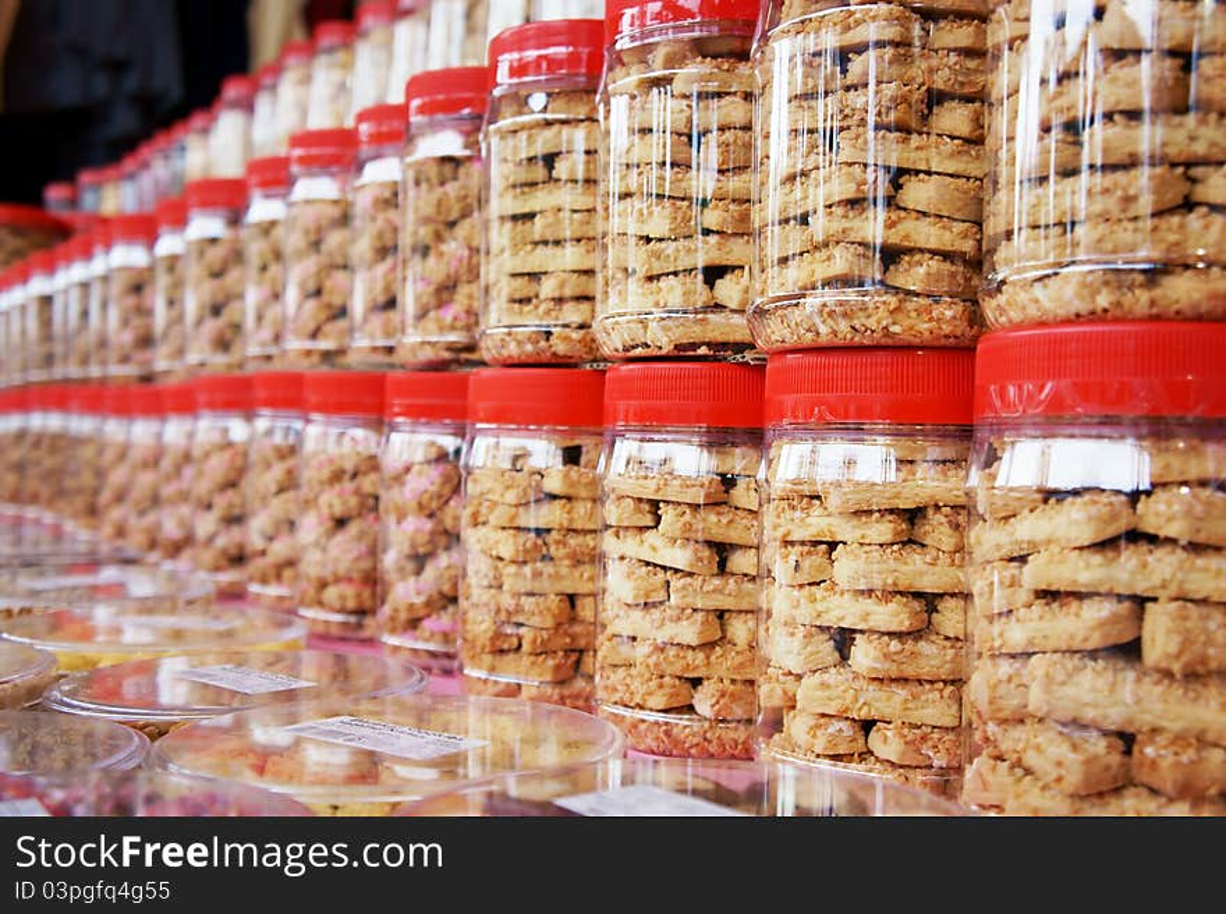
distance the red plastic lid near (x=870, y=386) to the clear plastic container near (x=385, y=746)	24.2 cm
distance from camera to the clear plastic container near (x=385, y=746)	82.1 cm
the colorful snack in container near (x=680, y=558) depth (from camera)	88.6 cm
the white paper label near (x=385, y=737) depth from viewpoint	83.5 cm
the transparent lid near (x=687, y=792) camera depth	73.5 cm
depth reading for the jar filled with cookie near (x=867, y=562)	78.8 cm
estimated 3D distance, the jar filled with cookie near (x=867, y=562) to the surface at (x=909, y=637)	3.4 cm
spatial distance the transparent lid near (x=687, y=792) to the colorful snack in container near (x=680, y=558)	17.0 cm
